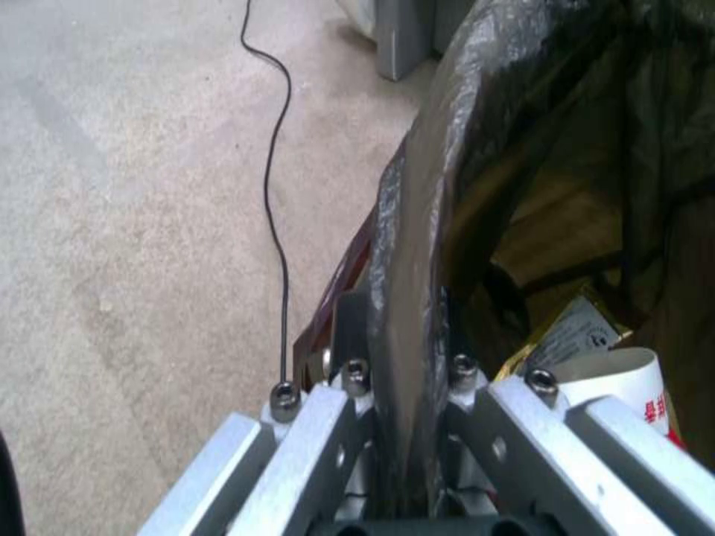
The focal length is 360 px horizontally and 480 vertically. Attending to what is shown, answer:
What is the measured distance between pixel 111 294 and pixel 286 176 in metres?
0.30

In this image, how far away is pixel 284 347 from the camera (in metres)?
0.46

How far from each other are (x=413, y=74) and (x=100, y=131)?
660 mm

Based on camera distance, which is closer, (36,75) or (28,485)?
(28,485)

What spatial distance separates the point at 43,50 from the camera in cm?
92.4

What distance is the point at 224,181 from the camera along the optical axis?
638mm

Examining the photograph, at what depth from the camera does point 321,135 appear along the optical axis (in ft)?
2.32

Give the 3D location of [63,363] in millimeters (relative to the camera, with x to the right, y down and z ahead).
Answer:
(-364, 88, 450)

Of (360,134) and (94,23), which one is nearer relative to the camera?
(360,134)

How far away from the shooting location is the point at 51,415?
0.41 meters

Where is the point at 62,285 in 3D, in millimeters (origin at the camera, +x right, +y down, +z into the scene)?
(-419, 18, 517)

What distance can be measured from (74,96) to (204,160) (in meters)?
0.39

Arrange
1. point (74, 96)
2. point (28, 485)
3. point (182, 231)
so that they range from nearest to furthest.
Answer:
1. point (28, 485)
2. point (182, 231)
3. point (74, 96)

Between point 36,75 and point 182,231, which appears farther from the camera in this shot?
point 36,75

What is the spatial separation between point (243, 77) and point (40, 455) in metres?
0.66

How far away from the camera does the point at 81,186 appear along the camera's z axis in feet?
2.08

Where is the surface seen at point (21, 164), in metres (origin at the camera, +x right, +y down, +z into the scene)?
(-0.616, -0.144, 0.669)

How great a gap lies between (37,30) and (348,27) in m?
0.84

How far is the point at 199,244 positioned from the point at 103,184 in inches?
9.11

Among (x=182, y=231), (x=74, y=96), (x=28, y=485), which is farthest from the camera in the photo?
(x=74, y=96)

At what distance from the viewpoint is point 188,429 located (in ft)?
1.34

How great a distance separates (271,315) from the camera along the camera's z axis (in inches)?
19.26

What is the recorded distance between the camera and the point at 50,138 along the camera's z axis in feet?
2.34
